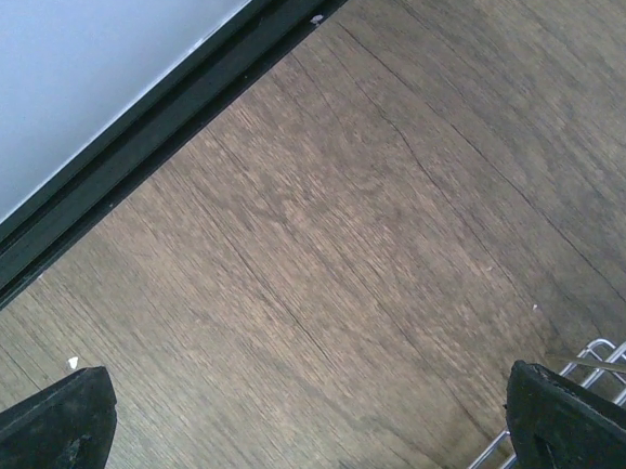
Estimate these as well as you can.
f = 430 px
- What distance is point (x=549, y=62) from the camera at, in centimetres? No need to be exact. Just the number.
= 26
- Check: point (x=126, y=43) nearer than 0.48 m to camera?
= yes
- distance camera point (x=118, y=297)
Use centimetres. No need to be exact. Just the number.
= 25
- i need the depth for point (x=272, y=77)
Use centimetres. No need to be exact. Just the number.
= 26
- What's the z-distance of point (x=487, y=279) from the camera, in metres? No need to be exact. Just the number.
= 0.25
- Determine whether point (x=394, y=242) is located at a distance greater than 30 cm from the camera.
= no
